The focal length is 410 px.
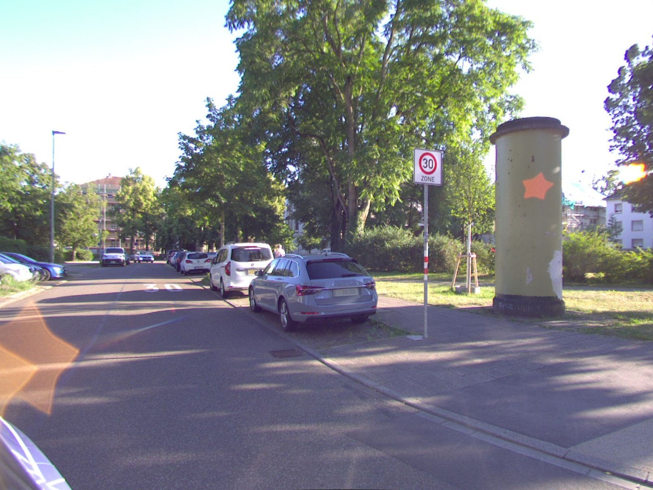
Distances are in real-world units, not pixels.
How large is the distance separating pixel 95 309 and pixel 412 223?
5040cm

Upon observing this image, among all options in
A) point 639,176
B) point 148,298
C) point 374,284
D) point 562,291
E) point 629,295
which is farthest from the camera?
point 639,176

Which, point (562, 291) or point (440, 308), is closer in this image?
point (562, 291)

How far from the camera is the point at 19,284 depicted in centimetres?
1546

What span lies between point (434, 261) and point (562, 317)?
13.3 m

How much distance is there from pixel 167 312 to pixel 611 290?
1356cm

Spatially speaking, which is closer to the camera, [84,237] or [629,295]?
[629,295]

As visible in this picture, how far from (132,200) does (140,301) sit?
7204 centimetres

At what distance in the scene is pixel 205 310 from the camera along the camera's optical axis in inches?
422

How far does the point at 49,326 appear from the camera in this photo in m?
8.38

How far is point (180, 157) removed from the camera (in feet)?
62.8

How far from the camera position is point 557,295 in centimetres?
832

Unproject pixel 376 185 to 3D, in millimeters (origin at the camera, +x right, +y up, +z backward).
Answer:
(2781, 3224, -22458)

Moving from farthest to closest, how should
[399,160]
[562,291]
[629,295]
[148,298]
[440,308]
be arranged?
[399,160], [148,298], [629,295], [440,308], [562,291]

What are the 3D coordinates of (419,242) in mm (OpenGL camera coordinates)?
(5208, 123, -22473)

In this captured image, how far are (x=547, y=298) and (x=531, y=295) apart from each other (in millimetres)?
325

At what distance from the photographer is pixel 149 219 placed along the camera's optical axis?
80.0m

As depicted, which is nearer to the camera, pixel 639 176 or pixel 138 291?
pixel 138 291

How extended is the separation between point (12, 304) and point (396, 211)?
23509 mm

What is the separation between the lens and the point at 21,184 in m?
47.4

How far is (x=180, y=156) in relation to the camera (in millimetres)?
19137

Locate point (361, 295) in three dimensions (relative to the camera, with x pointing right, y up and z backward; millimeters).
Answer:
(663, -906, -7497)

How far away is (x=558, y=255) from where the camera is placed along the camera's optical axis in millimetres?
8406
